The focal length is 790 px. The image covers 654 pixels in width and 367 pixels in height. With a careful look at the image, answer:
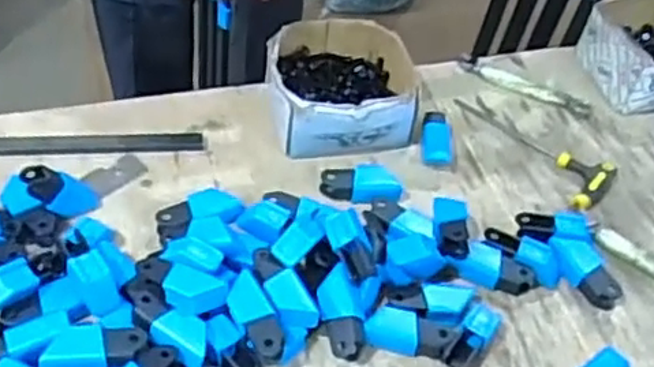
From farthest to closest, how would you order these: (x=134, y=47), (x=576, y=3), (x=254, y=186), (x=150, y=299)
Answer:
(x=134, y=47) > (x=576, y=3) > (x=254, y=186) > (x=150, y=299)

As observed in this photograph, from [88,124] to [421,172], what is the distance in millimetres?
390

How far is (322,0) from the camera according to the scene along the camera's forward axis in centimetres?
264.5

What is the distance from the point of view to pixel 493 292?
804 mm

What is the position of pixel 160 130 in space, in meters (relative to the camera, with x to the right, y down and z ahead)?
(-0.191, -0.061, 0.907)

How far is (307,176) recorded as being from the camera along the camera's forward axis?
89.3 cm

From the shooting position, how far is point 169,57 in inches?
53.83

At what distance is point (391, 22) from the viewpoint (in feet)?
9.11

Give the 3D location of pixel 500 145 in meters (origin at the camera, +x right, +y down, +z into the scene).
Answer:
(0.208, -0.046, 0.958)

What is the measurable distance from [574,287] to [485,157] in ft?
0.65

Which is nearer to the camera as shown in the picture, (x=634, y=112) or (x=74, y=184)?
(x=74, y=184)

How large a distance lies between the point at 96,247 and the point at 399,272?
0.29 meters

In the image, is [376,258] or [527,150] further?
[527,150]

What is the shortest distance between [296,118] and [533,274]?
0.30 metres

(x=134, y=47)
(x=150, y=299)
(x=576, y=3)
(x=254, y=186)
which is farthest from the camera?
(x=134, y=47)

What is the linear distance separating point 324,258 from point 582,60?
1.847 ft

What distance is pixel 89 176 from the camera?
0.84 m

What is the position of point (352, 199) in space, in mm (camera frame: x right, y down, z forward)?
(28, 18, 851)

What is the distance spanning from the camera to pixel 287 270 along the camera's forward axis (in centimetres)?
72.6

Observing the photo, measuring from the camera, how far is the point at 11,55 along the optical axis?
7.050 ft

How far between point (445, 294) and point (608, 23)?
506mm

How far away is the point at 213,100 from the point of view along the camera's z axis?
94.4cm
